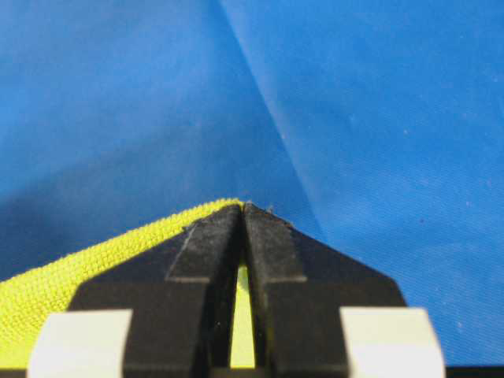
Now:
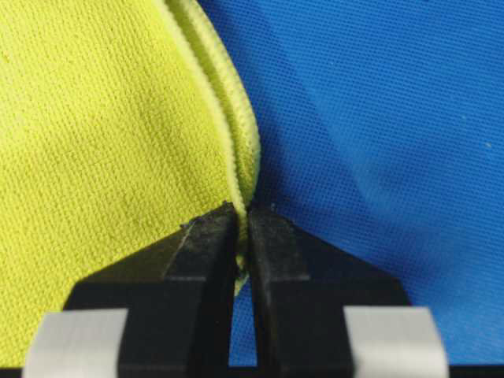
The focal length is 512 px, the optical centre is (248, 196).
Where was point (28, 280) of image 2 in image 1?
out of view
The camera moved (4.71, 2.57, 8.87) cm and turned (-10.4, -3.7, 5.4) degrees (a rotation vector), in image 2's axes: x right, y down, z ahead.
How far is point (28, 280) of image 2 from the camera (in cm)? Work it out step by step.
In image 1: out of view, so can't triangulate
Depth by eye ≈ 16.4 cm
